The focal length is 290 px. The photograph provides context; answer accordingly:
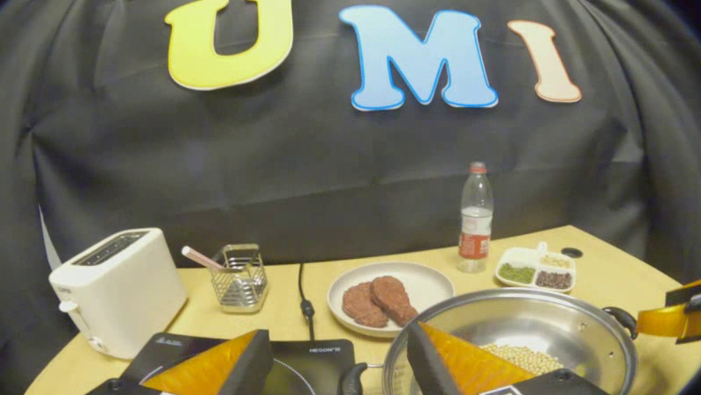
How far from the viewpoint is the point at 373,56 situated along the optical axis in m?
0.568

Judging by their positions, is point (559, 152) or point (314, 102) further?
point (559, 152)

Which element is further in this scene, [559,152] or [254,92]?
[559,152]

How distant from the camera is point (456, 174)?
644 mm

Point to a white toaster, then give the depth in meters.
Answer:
(118, 289), 0.280 meters

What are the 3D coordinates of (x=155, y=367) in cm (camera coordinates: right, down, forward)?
(-23.6, 23.5, 22.3)

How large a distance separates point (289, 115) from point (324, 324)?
0.468 meters

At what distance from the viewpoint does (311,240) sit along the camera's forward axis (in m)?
0.641

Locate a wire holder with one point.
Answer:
(237, 280)

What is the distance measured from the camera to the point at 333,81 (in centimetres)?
56.6

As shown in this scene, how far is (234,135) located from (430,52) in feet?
1.662

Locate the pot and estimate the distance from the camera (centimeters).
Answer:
[542, 320], 28.0 centimeters

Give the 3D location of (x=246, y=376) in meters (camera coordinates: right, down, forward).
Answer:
(-0.042, 0.084, 0.090)

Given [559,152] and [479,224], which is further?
[559,152]

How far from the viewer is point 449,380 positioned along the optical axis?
81 mm

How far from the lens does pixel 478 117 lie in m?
0.618

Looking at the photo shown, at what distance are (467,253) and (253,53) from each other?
0.653 m

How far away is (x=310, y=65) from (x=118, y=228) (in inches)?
26.07

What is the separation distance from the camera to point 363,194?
24.85 inches

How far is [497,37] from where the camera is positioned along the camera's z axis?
58.0 cm
